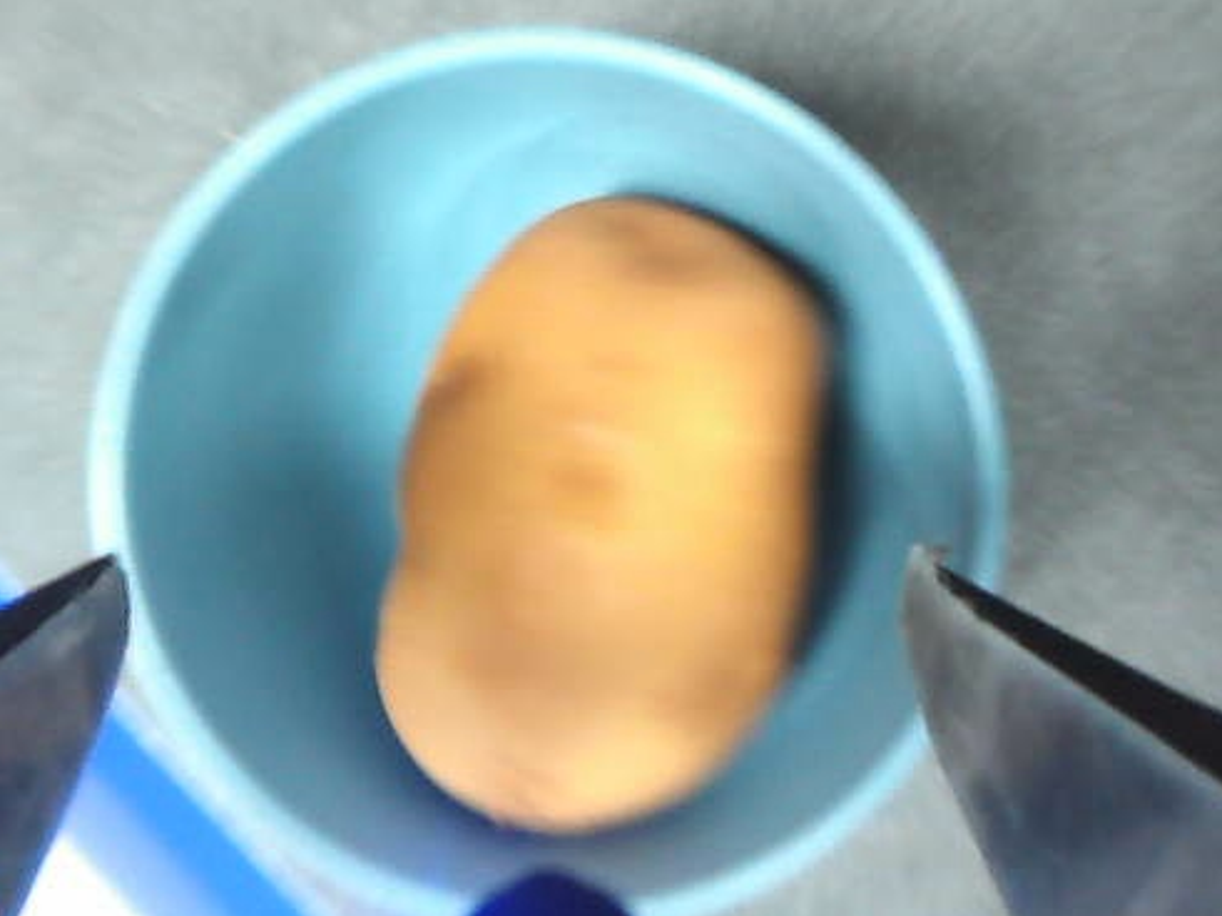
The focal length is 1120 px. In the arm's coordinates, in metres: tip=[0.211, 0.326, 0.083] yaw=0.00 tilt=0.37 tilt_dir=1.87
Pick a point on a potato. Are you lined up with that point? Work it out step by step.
Potato: pixel (603, 506)
Spot straight below the gripper: (578, 502)
Gap right in the image ≈ 0.008 m
Gap up in the image ≈ 0.007 m
Image right, in the arm's axes = (cos(yaw), sin(yaw)) = (cos(0.00), sin(0.00)) = (1.000, 0.000)
Image up, in the arm's axes = (-sin(yaw), cos(yaw)) = (0.000, 1.000)
Move = gap right · image right + gap up · image up = 0.008 · (1.000, 0.000) + 0.007 · (0.000, 1.000) = (0.008, 0.007) m
Target = tip + move = (0.211, 0.326) + (0.008, 0.007) = (0.219, 0.333) m
Distance to move = √(0.008² + 0.007²) = 0.011 m
Lined up (within 0.02 m)? 0.011 < 0.02, so yes
